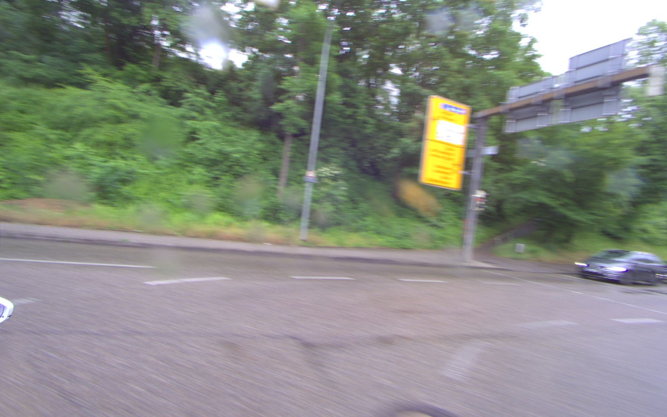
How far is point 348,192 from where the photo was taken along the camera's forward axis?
19.7 m

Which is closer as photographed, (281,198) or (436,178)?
(436,178)

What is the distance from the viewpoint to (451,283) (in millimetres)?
9240

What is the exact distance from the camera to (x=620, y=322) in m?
6.72

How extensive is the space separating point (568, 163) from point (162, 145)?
22.5m

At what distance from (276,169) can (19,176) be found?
10.5 metres

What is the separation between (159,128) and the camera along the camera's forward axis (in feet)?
55.8

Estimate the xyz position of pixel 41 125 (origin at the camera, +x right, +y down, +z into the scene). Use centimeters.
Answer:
(-1239, -374, 1445)

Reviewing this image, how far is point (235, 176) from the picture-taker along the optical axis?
54.3 ft

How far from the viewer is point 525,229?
87.3 ft

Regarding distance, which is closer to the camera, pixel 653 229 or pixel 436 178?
pixel 436 178

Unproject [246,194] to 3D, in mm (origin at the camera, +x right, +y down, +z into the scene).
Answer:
(-4097, -1051, 15894)

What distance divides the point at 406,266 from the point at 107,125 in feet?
48.2

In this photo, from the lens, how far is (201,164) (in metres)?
18.1

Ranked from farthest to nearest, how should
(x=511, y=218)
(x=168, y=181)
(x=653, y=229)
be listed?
1. (x=653, y=229)
2. (x=511, y=218)
3. (x=168, y=181)

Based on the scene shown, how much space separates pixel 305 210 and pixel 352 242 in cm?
276

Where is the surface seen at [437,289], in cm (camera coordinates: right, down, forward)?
(243, 164, 809)

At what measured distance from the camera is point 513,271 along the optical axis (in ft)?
48.4

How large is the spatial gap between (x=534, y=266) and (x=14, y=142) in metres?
25.1

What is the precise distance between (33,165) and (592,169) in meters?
29.2

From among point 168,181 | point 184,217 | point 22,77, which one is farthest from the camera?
point 22,77

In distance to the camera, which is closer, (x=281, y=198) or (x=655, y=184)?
(x=281, y=198)

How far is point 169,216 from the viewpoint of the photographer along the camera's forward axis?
12.9 m
